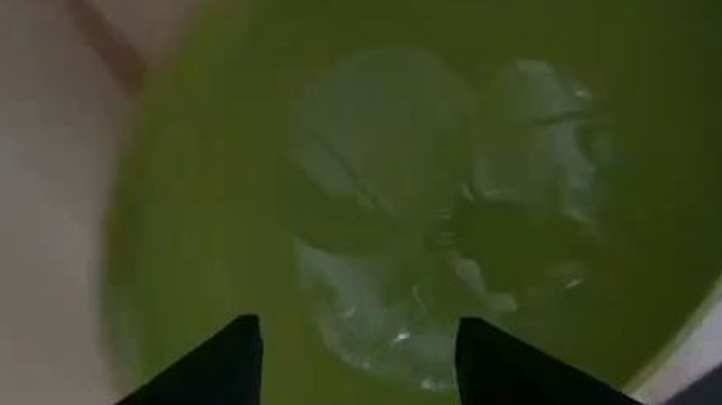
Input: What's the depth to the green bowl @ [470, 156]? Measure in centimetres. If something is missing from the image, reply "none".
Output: about 20.6 centimetres
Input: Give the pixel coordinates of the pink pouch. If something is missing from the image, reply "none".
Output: none
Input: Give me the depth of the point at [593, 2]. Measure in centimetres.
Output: about 17.1 centimetres
